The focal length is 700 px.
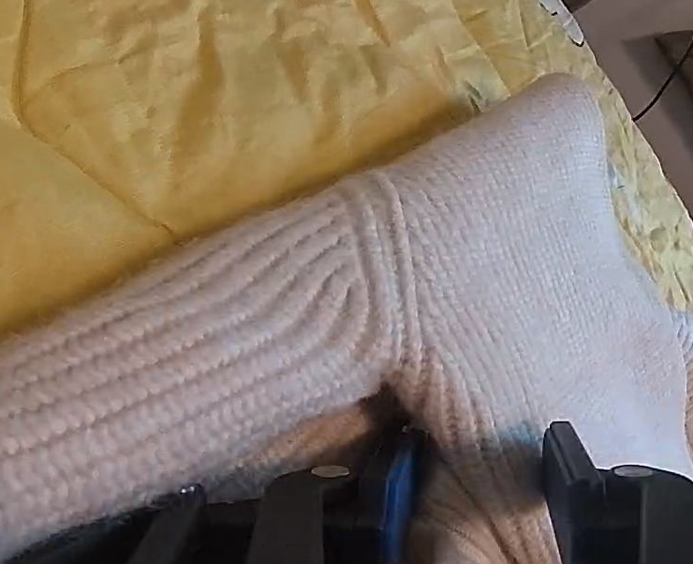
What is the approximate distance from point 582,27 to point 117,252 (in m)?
1.239

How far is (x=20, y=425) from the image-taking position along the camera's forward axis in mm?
88

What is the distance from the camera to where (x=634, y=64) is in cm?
116.3

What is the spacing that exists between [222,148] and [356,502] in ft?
0.296

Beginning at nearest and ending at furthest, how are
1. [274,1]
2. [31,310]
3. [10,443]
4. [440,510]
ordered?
[10,443]
[31,310]
[440,510]
[274,1]

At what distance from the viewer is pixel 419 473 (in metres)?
0.133

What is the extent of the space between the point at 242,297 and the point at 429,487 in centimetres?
5.3

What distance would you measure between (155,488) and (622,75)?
50.15 inches

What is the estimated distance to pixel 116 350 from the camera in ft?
0.338

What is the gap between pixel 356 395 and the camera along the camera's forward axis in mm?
132

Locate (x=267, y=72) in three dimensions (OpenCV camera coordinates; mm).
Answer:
(-23, -56, 183)

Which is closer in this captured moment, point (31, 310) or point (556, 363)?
point (31, 310)

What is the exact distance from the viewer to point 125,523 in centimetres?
9.3

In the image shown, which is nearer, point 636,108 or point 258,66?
point 258,66

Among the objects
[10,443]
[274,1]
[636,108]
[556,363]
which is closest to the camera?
[10,443]

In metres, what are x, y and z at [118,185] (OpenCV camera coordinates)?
(-0.045, -0.018, 0.133)

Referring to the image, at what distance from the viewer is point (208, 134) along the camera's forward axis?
158 millimetres

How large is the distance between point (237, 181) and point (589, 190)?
0.134m

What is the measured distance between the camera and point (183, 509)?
0.094 meters

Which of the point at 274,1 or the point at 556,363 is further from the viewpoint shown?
the point at 274,1

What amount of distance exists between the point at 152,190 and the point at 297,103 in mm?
63

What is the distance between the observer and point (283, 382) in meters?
0.118

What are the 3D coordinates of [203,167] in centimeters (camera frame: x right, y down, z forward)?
(-3.2, -2.5, 15.2)
